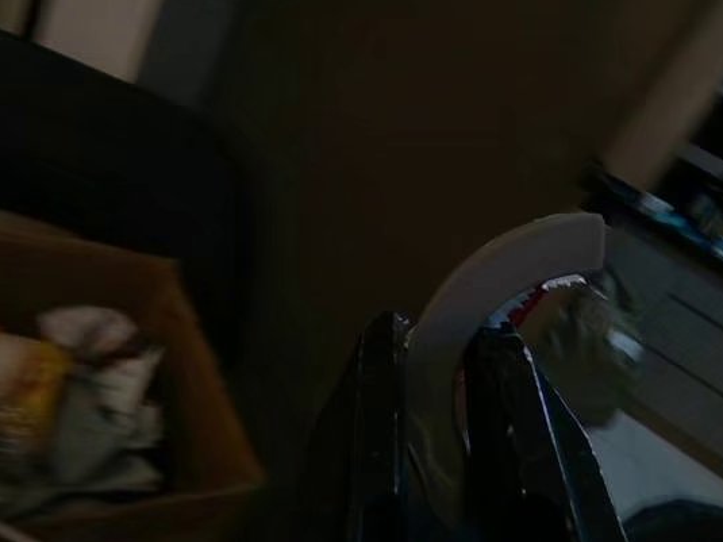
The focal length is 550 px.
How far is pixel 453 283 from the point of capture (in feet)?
0.277

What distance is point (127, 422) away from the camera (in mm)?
506

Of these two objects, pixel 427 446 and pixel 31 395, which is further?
pixel 31 395

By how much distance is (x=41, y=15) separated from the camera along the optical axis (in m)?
0.901

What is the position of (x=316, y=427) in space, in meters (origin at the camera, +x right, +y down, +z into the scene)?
(-0.006, 0.022, 0.080)

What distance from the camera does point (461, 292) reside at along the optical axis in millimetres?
84

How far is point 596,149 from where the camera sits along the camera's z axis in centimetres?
58.8

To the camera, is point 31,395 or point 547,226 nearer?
point 547,226

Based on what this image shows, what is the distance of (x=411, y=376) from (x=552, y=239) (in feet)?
0.098

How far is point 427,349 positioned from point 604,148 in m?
0.577

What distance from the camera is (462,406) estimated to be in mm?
88

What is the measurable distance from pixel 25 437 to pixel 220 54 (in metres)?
0.592

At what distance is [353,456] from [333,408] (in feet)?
0.038

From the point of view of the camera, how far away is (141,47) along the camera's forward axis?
72.3 cm

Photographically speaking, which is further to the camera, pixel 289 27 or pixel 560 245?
pixel 289 27

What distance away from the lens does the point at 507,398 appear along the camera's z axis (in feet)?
0.246

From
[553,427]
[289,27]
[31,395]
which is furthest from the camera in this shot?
[289,27]

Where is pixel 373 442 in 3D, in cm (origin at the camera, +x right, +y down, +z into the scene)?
(0.2, 2.2, 7.1)

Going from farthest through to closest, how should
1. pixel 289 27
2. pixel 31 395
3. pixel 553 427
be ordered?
1. pixel 289 27
2. pixel 31 395
3. pixel 553 427

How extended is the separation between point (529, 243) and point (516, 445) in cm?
2.9

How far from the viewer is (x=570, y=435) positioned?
0.073 meters

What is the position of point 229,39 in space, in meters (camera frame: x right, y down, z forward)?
(-0.193, -0.339, 0.810)
